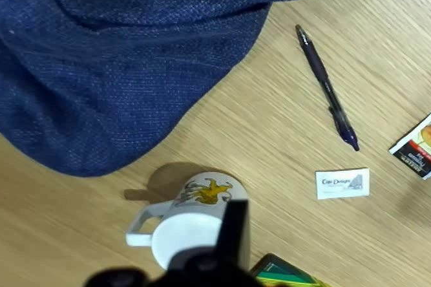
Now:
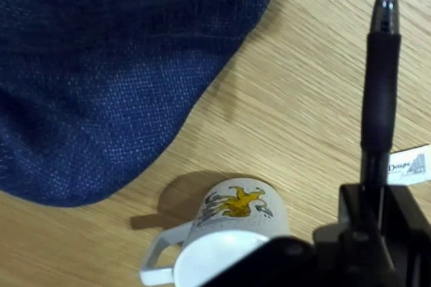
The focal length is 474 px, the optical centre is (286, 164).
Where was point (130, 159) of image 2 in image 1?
[131, 147]
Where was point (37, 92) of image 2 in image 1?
[68, 88]
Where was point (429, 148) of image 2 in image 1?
[367, 171]
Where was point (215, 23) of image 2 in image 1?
[209, 55]
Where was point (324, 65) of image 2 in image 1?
[291, 96]
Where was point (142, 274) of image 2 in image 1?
[127, 236]
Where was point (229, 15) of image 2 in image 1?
[220, 51]
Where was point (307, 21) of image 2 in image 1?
[281, 62]
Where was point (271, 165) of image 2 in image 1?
[242, 166]
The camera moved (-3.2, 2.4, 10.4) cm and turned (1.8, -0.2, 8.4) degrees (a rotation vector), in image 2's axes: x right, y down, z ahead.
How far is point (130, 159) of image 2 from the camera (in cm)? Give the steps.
Same point in image 1: (131, 147)
Lens distortion: small
Without the rotation = (131, 147) rotated by (-1.8, 0.2, -8.4) degrees = (133, 185)
Shift in y = 185 - 159 = 26 px
Pixels from centre = 185 - 164 = 21 px
Depth = (focal length * move down - pixels from centre * move ahead) / shift = (474 * 2.4 - 21 * 10.4) / 26 = (1137.6 - 218.4) / 26 = 919.2 / 26 = 35.4 cm
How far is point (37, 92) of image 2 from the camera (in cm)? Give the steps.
Same point in image 1: (68, 88)
Lens distortion: small
Without the rotation = (68, 88) rotated by (-1.8, 0.2, -8.4) degrees = (63, 136)
Shift in y = 136 - 92 = 44 px
Pixels from centre = 136 - 164 = -28 px
Depth = (focal length * move down - pixels from centre * move ahead) / shift = (474 * 2.4 - (-28) * 10.4) / 44 = (1137.6 - (-291.2)) / 44 = 1428.8 / 44 = 32.5 cm
